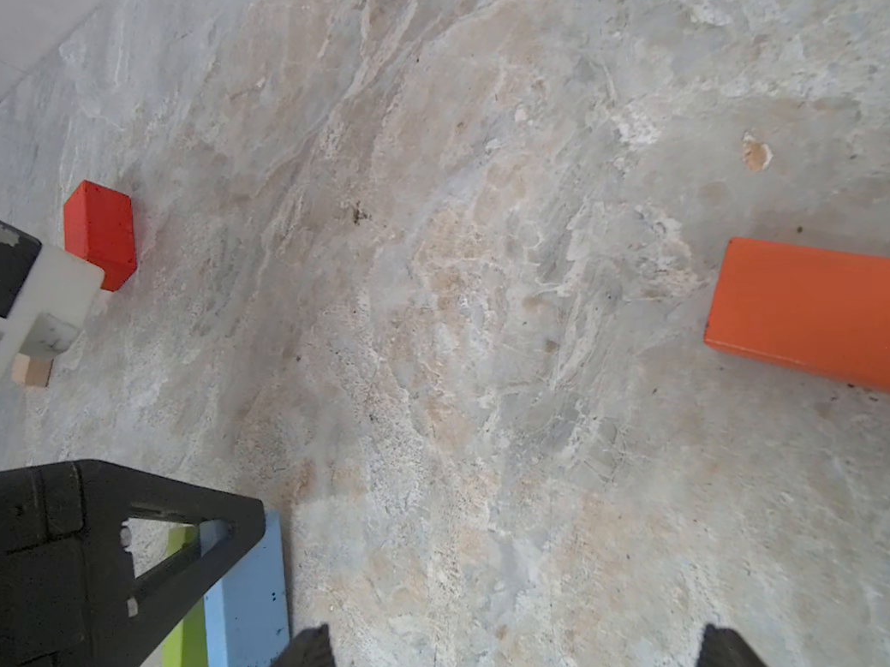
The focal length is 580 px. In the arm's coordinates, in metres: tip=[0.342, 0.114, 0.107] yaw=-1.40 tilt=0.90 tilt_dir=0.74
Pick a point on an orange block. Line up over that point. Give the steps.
Orange block: pixel (847, 318)
Where the gripper would land: (681, 587)
Gap right in the image ≈ 0.053 m
Gap up in the image ≈ 0.065 m
Image right, in the arm's axes = (cos(yaw), sin(yaw)) = (cos(-1.40), sin(-1.40)) = (0.170, -0.985)
Image up, in the arm's axes = (-sin(yaw), cos(yaw)) = (0.985, 0.170)
Move = gap right × image right + gap up × image up = 0.053 × (0.170, -0.985) + 0.065 × (0.985, 0.170) = (0.073, -0.041) m
Target = tip + move = (0.342, 0.114) + (0.073, -0.041) = (0.415, 0.073) m
Length of the move = √(0.073² + (-0.041)²) = 0.084 m
Lined up before moving (within 0.02 m)? 0.084 ≥ 0.02, so no
